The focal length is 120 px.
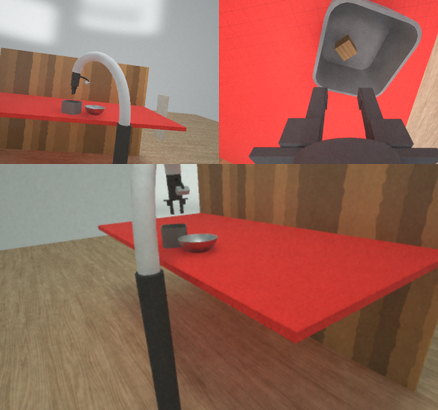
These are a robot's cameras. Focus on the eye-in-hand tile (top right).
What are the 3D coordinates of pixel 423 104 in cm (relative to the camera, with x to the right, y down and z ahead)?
(105.7, 25.0, 126.0)

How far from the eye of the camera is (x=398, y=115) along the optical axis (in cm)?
36.4

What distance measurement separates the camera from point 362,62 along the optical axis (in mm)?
254

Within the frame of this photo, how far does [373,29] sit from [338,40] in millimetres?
66

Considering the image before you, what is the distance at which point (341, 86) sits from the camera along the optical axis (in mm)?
206

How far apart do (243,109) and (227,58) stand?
7.15 inches

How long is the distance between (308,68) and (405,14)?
21.1cm

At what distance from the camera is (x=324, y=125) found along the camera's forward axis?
0.422 meters

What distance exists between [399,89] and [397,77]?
0.132ft

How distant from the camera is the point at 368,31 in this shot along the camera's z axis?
0.702 feet

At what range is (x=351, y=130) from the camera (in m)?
0.435

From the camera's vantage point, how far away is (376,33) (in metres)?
0.214

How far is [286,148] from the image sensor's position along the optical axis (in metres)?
0.076

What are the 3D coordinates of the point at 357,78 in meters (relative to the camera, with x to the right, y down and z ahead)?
(0.059, -0.008, 0.238)

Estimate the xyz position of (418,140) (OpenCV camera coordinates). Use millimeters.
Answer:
(1416, 919, 1769)

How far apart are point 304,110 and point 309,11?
0.889 feet

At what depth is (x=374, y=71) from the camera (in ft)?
0.762
